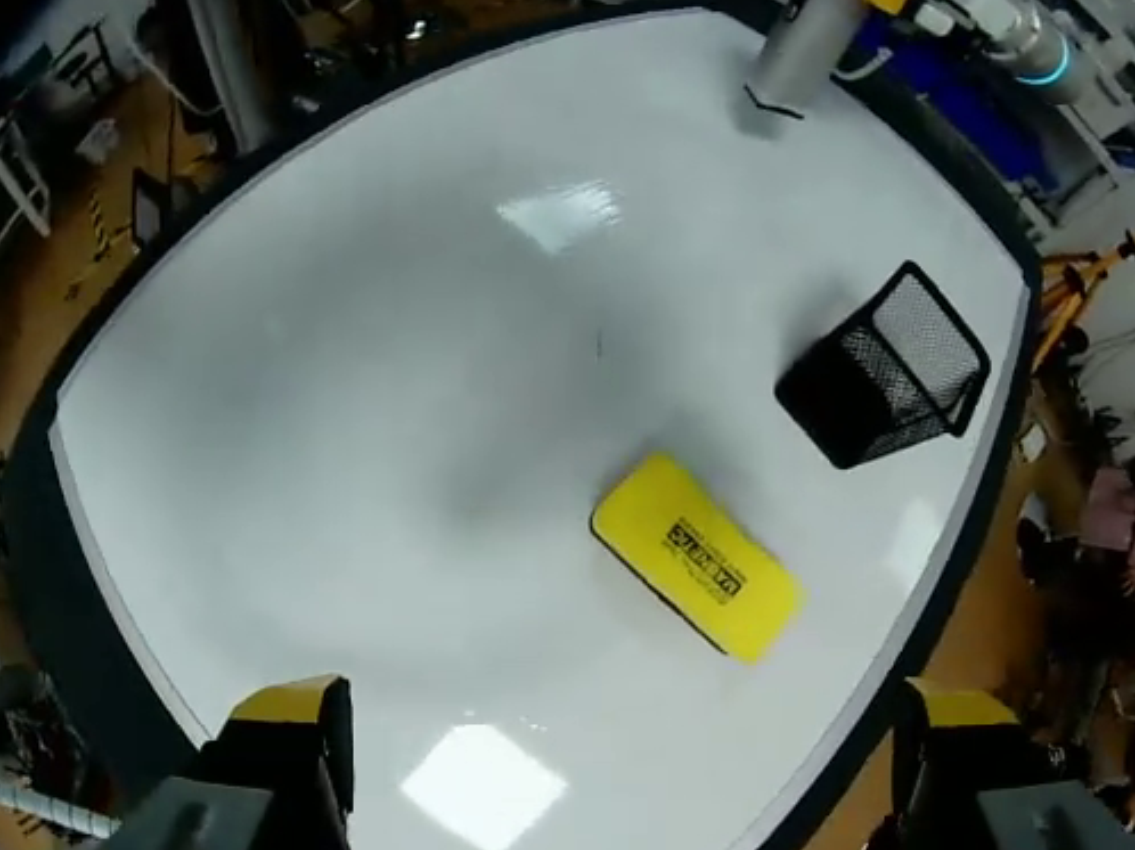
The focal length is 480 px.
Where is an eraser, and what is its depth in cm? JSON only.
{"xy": [696, 559], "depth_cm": 22.4}
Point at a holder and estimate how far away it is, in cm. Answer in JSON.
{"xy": [883, 368], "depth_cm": 20.4}
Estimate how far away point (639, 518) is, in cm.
22.3
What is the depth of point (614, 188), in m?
0.294
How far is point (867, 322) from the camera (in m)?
0.191
